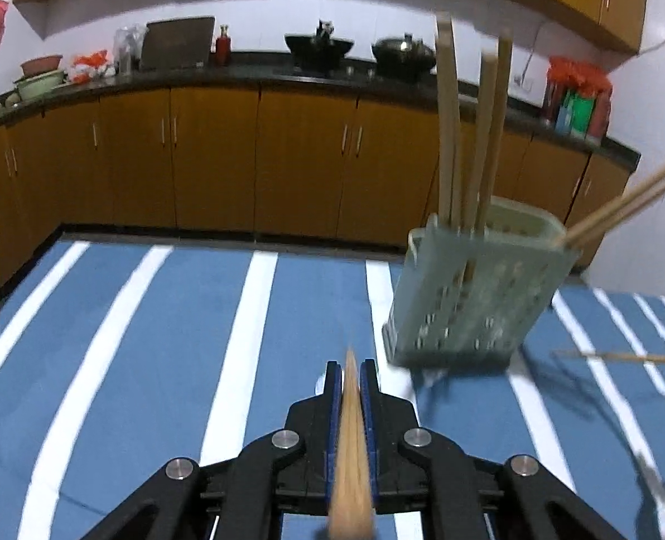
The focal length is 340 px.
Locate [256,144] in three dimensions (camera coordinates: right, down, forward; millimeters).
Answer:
(-311, -508, 1311)

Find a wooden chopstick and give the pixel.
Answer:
[351, 458]

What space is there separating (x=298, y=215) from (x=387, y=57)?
2.727 ft

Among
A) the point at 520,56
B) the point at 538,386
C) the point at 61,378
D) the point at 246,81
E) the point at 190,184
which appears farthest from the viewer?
the point at 520,56

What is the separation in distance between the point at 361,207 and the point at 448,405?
129.5 cm

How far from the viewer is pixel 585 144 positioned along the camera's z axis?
1262 mm

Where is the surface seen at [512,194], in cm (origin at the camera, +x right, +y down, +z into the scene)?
(84.2, -36.5, 143.9)

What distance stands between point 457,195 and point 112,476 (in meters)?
0.290

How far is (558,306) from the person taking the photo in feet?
1.311

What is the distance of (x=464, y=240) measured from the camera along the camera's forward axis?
20.8 centimetres

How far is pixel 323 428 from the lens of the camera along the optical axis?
82 millimetres

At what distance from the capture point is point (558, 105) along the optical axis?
60.02 inches

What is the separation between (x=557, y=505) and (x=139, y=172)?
1659 mm

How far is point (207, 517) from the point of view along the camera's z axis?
5.9 centimetres

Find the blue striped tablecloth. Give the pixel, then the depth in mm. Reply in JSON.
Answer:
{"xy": [129, 347], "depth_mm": 263}

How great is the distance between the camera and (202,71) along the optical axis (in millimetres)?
1272

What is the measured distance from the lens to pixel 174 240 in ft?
5.057

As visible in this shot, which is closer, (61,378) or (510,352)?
(61,378)

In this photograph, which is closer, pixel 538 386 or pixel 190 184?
pixel 538 386

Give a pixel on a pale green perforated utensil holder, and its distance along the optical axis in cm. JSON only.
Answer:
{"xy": [470, 297], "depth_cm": 24.4}
